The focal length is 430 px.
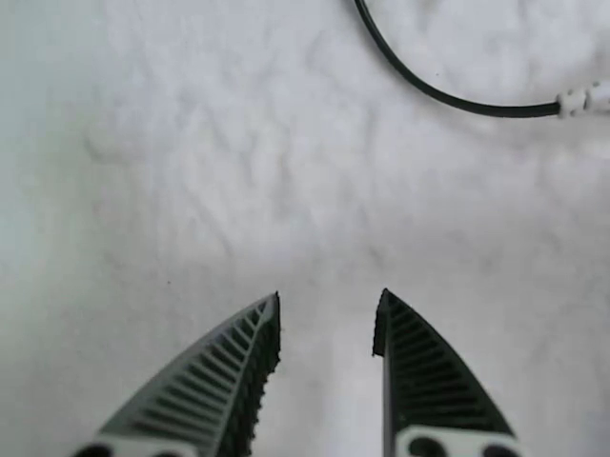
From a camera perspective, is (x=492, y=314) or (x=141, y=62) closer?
(x=492, y=314)

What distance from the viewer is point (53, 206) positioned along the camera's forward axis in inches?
6.40

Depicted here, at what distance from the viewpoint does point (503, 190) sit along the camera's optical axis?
13.8 centimetres

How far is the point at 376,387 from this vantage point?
0.470ft

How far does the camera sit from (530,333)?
0.449ft

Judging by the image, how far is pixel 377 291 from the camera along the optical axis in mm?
144

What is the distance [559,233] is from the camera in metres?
0.136

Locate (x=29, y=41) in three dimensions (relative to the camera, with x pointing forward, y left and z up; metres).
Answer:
(0.166, 0.102, 0.070)

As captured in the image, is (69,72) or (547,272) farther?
(69,72)

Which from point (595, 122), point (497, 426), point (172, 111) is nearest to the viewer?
point (497, 426)

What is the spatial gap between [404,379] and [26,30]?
0.595 feet

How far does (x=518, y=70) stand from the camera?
0.454 ft

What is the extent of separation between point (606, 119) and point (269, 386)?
0.138 m

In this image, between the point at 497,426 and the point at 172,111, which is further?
the point at 172,111

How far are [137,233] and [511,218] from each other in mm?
127

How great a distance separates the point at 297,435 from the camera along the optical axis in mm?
146

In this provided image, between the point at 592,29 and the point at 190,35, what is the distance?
13.3 cm

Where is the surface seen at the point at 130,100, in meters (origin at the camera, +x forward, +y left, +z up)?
(0.159, 0.060, 0.045)

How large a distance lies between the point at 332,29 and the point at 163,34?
0.061m

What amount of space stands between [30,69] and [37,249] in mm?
69

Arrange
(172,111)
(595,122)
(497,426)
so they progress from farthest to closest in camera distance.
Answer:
(172,111)
(595,122)
(497,426)

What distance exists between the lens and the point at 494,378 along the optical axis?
0.138 metres

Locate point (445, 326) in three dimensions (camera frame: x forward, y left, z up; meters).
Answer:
(0.140, -0.048, -0.033)
